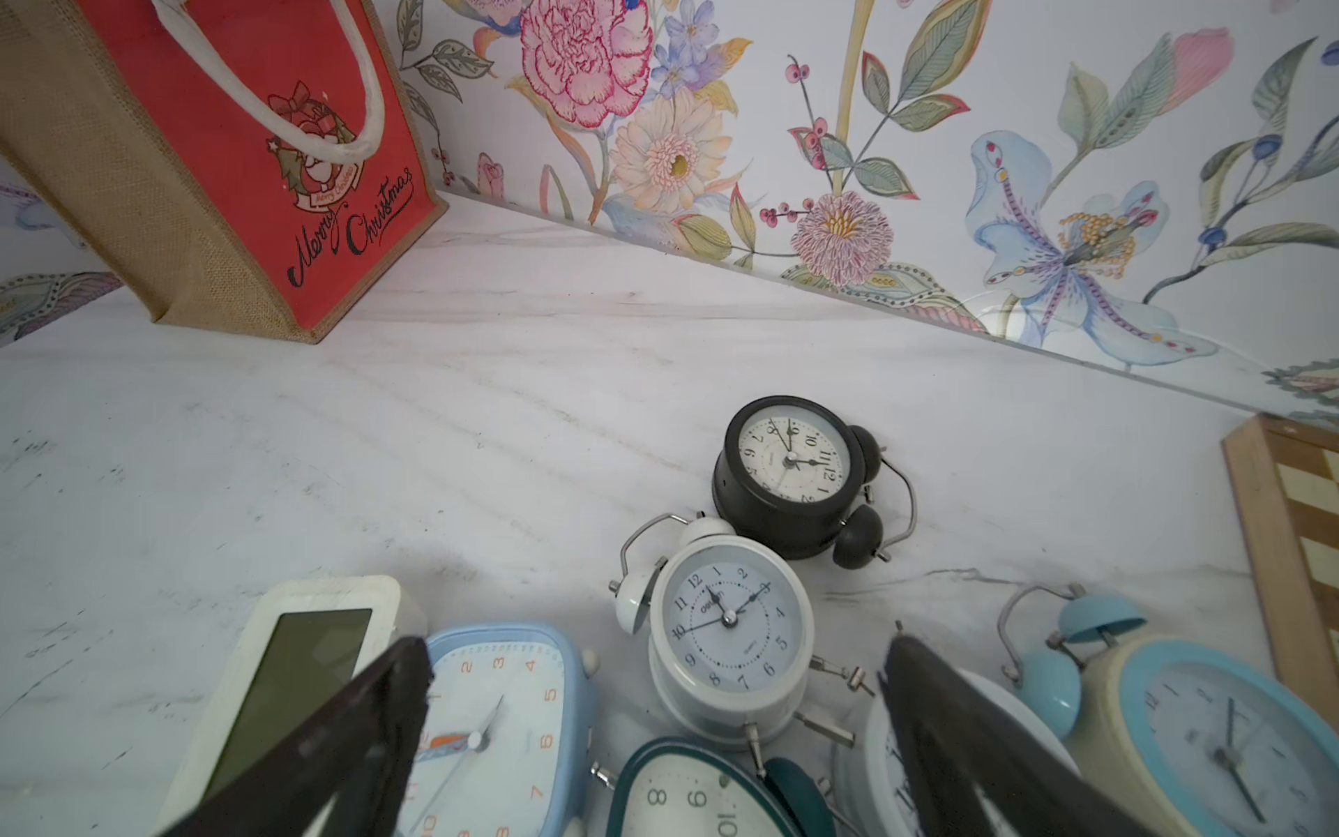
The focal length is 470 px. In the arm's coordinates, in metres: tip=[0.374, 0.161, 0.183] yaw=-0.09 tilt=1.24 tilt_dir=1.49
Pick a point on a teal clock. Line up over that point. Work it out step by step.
Teal clock: at (688, 796)
Spot straight below the gripper: (663, 779)
Gap right in the image ≈ 0.010 m
Gap up in the image ≈ -0.005 m
Image right, in the arm's axes = (cos(yaw), sin(yaw)) = (cos(-0.09), sin(-0.09)) = (0.996, -0.090)
Image up, in the arm's axes = (-sin(yaw), cos(yaw)) = (0.090, 0.996)
Move = gap right · image right + gap up · image up = 0.010 · (0.996, -0.090) + (-0.005) · (0.090, 0.996) = (0.010, -0.006) m
New position = tip + move = (0.374, 0.161) + (0.010, -0.006) = (0.384, 0.155) m
Length of the move = √(0.010² + (-0.006)²) = 0.012 m
Lined up before the move (within 0.02 m)? 0.012 < 0.02, so yes
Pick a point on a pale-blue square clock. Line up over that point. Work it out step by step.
Pale-blue square clock: at (500, 716)
Spot straight below the gripper: (663, 779)
Gap right in the image ≈ -0.073 m
Gap up in the image ≈ 0.023 m
Image right, in the arm's axes = (cos(yaw), sin(yaw)) = (cos(-0.09), sin(-0.09)) = (0.996, -0.090)
Image up, in the arm's axes = (-sin(yaw), cos(yaw)) = (0.090, 0.996)
Move = gap right · image right + gap up · image up = -0.073 · (0.996, -0.090) + 0.023 · (0.090, 0.996) = (-0.071, 0.029) m
New position = tip + move = (0.374, 0.161) + (-0.071, 0.029) = (0.303, 0.190) m
Length of the move = √((-0.071)² + 0.029²) = 0.077 m
Lined up before the move (within 0.02 m)? 0.077 ≥ 0.02, so no
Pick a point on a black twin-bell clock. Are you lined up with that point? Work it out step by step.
Black twin-bell clock: at (789, 472)
Spot straight below the gripper: (663, 779)
Gap right in the image ≈ 0.074 m
Gap up in the image ≈ 0.135 m
Image right, in the arm's axes = (cos(yaw), sin(yaw)) = (cos(-0.09), sin(-0.09)) = (0.996, -0.090)
Image up, in the arm's axes = (-sin(yaw), cos(yaw)) = (0.090, 0.996)
Move = gap right · image right + gap up · image up = 0.074 · (0.996, -0.090) + 0.135 · (0.090, 0.996) = (0.086, 0.128) m
New position = tip + move = (0.374, 0.161) + (0.086, 0.128) = (0.460, 0.289) m
Length of the move = √(0.086² + 0.128²) = 0.154 m
Lined up (within 0.02 m)? 0.154 ≥ 0.02, so no
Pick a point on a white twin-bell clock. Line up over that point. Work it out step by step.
White twin-bell clock: at (727, 629)
Spot straight below the gripper: (663, 779)
Gap right in the image ≈ 0.029 m
Gap up in the image ≈ 0.053 m
Image right, in the arm's axes = (cos(yaw), sin(yaw)) = (cos(-0.09), sin(-0.09)) = (0.996, -0.090)
Image up, in the arm's axes = (-sin(yaw), cos(yaw)) = (0.090, 0.996)
Move = gap right · image right + gap up · image up = 0.029 · (0.996, -0.090) + 0.053 · (0.090, 0.996) = (0.034, 0.050) m
New position = tip + move = (0.374, 0.161) + (0.034, 0.050) = (0.408, 0.211) m
Length of the move = √(0.034² + 0.050²) = 0.060 m
Lined up before the move (within 0.02 m)? 0.060 ≥ 0.02, so no
